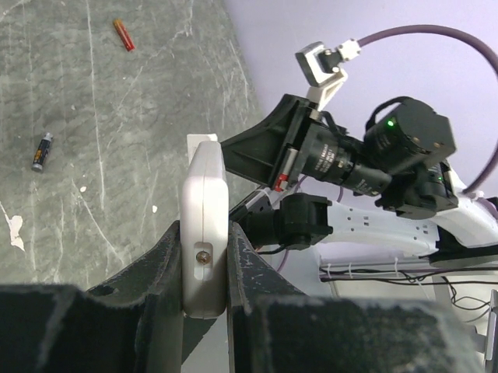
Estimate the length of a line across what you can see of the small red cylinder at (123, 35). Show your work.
Actual span ≈ 4.3 cm
Edges: (116, 20), (131, 49)
Span in the image = √((131 − 116)² + (49 − 20)²) = 33 px
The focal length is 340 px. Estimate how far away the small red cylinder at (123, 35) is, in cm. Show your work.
Distance = focal length × actual span ÷ span in the image = 340 × 4.3 ÷ 33 = 44.3 cm
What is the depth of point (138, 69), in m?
0.480
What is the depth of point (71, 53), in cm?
39.3
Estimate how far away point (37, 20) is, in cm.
36.6
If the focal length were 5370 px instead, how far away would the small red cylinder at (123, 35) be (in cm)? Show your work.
Distance = focal length × actual span ÷ span in the image = 5370 × 4.3 ÷ 33 = 699.7 cm
